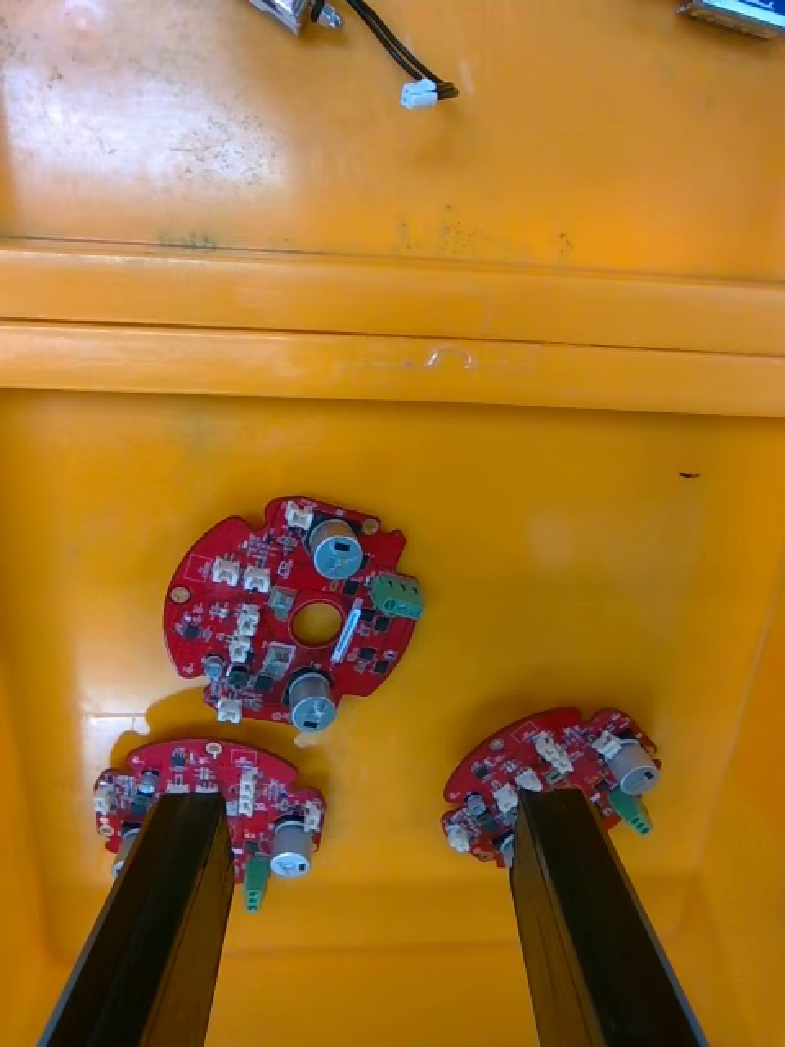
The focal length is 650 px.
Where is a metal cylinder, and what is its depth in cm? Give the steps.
Location: (334, 550)
Endpoints: (321, 524), (347, 577)
Apparent span = √((347 - 321)² + (577 - 524)²) = 59 px
Real span ≈ 1.9 cm
Depth = focal length · real span / apparent span = 650 · 1.9 / 59 = 20.9 cm
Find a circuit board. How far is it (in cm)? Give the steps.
Location: (489, 787)
Endpoints: (460, 803), (653, 759)
Apparent span = √((653 - 460)² + (803 - 759)²) = 198 px
Real span ≈ 7.8 cm
Depth = focal length · real span / apparent span = 650 · 7.8 / 198 = 25.6 cm
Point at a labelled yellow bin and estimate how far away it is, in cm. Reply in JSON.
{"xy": [197, 267], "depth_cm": 14.3}
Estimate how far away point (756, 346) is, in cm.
15.6
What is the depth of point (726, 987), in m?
0.284
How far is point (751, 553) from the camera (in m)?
0.248
